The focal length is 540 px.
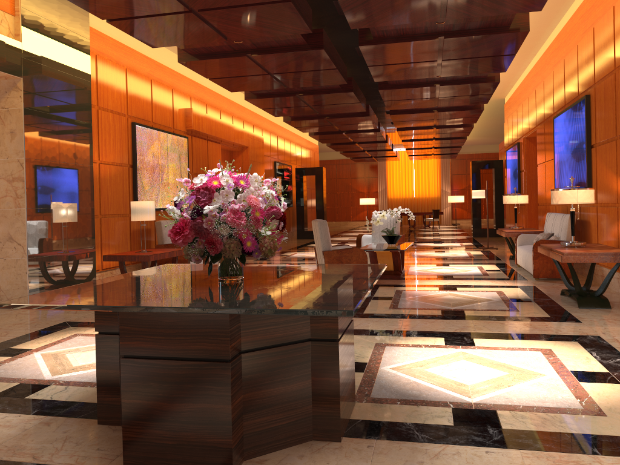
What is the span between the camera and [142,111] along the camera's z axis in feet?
29.9

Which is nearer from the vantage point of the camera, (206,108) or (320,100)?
(320,100)

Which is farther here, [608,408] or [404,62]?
[404,62]

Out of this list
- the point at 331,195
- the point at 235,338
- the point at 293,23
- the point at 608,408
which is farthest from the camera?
the point at 331,195

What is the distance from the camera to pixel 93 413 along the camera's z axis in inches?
119

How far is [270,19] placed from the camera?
20.0 feet

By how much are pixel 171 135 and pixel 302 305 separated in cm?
845

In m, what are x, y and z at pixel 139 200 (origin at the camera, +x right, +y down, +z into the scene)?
(-2.81, -0.18, 8.86)

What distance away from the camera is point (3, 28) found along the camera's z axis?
620 cm

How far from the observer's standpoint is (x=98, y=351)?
2.86 metres

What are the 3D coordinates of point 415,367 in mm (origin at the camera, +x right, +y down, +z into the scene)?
(737, 1090, 3744)

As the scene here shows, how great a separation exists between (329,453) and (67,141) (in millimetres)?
6052

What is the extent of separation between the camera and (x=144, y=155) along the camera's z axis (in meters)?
9.04

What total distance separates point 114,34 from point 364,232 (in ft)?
51.3

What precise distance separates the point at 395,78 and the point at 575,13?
2.84 m

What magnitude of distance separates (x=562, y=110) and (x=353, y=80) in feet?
12.1

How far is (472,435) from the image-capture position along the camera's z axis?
8.63ft

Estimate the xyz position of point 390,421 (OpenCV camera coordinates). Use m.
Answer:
(0.43, 1.11, 2.82)

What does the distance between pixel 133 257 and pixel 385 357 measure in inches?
174

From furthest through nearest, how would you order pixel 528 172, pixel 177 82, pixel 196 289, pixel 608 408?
pixel 528 172, pixel 177 82, pixel 608 408, pixel 196 289

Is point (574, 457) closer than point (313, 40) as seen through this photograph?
Yes

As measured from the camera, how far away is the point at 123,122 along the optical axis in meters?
8.53

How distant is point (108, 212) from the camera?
8.09m
